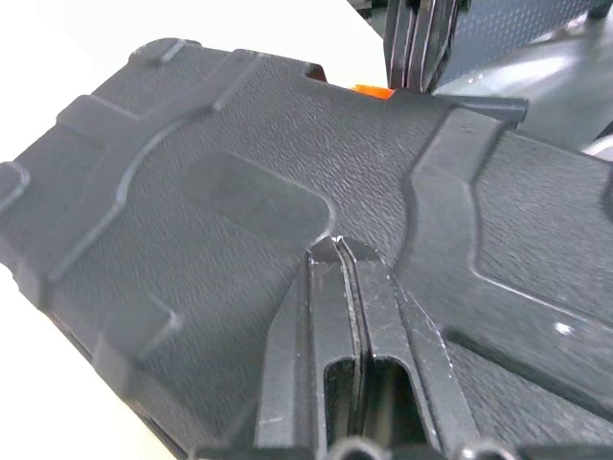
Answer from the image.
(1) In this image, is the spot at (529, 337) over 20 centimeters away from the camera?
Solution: no
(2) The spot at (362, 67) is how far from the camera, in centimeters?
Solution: roughly 22 centimeters
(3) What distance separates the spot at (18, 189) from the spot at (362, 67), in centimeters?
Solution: roughly 18 centimeters
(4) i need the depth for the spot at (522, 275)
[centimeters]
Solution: roughly 10 centimeters
